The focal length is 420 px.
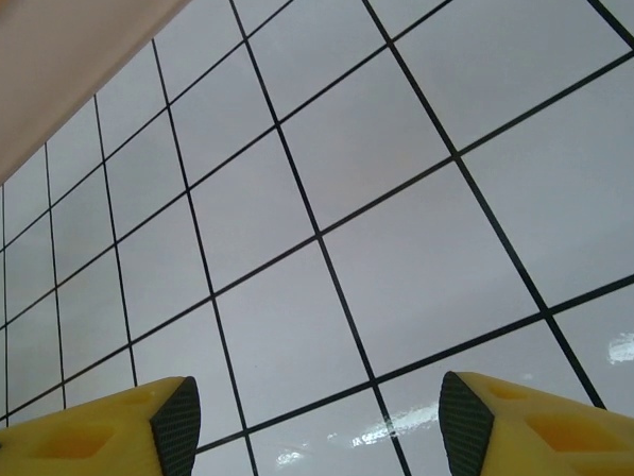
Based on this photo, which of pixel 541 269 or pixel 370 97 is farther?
pixel 370 97

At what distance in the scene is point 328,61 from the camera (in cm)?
31.4

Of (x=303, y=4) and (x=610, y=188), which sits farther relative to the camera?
(x=303, y=4)

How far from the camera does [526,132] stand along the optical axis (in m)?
0.23

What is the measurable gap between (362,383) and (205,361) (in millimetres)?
127

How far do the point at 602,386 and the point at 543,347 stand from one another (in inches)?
1.10

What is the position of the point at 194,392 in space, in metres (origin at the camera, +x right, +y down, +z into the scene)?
(-0.027, 0.034, 0.090)

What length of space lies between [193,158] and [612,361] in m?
0.32

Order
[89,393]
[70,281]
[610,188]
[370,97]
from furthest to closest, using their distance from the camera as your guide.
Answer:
[70,281], [89,393], [370,97], [610,188]

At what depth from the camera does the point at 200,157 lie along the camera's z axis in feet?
1.19

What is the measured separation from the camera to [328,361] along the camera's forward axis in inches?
10.26

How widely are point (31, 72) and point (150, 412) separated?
0.54 metres

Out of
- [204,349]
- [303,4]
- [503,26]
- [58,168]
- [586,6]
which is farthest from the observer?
[58,168]

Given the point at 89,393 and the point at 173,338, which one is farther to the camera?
the point at 89,393

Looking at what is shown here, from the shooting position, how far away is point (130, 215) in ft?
1.29

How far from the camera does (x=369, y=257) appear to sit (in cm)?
26.3

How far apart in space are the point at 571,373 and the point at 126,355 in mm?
325

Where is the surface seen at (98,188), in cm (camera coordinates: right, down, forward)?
(-22.8, -5.1, 43.0)

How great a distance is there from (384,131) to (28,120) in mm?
482

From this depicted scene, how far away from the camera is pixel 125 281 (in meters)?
0.38

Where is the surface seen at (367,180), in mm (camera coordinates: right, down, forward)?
(33, -38, 275)

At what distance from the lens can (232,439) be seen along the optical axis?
0.929ft

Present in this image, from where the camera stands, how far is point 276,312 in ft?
0.94
